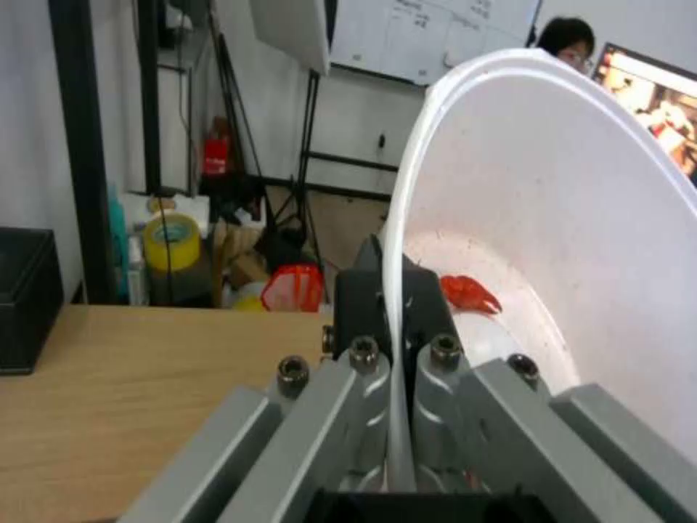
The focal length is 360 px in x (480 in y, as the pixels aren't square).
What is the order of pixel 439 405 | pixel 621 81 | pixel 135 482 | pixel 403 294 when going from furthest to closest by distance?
1. pixel 621 81
2. pixel 135 482
3. pixel 403 294
4. pixel 439 405

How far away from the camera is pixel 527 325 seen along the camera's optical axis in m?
0.221

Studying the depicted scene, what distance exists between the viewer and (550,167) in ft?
0.677

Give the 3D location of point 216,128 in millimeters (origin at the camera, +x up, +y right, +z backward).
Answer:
(739, -963, -2580)

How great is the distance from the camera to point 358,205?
120.70 inches

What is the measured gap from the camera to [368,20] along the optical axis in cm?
238.4

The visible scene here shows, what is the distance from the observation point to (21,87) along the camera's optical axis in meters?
0.543

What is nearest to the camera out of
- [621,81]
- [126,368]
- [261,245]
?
[126,368]

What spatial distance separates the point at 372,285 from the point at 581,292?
0.555 ft

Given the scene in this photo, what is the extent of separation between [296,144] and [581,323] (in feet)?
8.883

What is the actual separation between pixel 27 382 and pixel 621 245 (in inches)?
24.89

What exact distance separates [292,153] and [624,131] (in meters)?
2.736

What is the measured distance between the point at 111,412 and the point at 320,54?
124.2 cm

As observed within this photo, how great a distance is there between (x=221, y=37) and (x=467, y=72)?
8.175 ft

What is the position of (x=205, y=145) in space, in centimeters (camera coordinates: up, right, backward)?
(57.2, -92.8, -229.4)

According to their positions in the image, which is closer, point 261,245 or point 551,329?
point 551,329

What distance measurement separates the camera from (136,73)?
1132 millimetres

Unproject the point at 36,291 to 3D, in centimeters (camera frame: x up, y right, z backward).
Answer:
(-2.9, -40.9, -45.7)

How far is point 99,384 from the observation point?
0.468m

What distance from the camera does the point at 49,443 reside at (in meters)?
0.403

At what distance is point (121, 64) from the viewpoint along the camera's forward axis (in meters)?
1.030

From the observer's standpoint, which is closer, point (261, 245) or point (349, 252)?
point (261, 245)

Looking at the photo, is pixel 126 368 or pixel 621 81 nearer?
pixel 126 368
